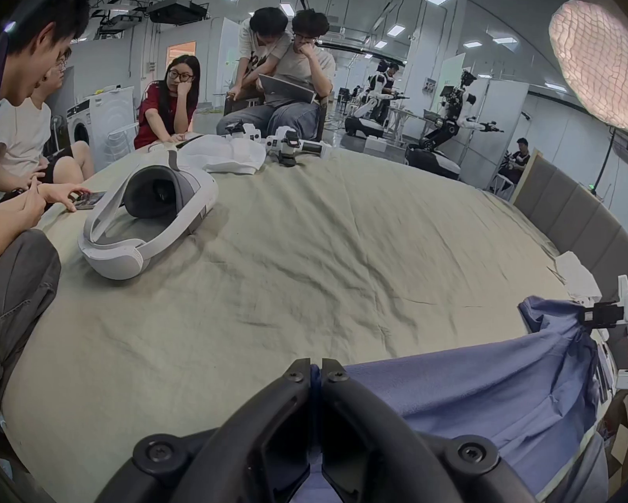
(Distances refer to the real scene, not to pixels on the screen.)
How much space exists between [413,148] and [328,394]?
9.665 ft

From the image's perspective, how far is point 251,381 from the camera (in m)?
0.187

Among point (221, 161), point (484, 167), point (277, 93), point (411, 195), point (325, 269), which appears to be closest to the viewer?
point (325, 269)

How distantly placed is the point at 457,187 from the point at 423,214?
513 millimetres

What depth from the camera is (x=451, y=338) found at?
255mm

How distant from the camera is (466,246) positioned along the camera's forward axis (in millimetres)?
451

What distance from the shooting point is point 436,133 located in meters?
2.195

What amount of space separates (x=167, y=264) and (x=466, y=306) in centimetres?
47.2

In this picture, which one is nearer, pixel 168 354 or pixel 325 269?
pixel 168 354

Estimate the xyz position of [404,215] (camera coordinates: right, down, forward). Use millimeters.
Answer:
(216, -88, 499)

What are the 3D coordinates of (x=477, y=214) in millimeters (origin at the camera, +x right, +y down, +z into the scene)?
(574, -139, 642)

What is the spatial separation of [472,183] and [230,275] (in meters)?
3.466

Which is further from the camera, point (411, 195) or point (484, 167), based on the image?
point (484, 167)

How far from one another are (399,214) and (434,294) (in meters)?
0.242

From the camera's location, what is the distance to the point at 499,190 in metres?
2.346

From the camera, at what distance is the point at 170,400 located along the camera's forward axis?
0.500ft

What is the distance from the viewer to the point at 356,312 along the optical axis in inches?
10.63

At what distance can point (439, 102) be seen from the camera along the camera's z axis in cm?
213.1

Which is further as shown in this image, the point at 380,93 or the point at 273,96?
the point at 380,93

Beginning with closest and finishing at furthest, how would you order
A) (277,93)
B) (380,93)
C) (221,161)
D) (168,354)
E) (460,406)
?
(460,406) < (168,354) < (221,161) < (277,93) < (380,93)

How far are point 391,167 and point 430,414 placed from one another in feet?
2.789

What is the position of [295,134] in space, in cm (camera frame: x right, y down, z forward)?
(-5.7, -37.0, 63.8)

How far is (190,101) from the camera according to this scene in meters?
0.996
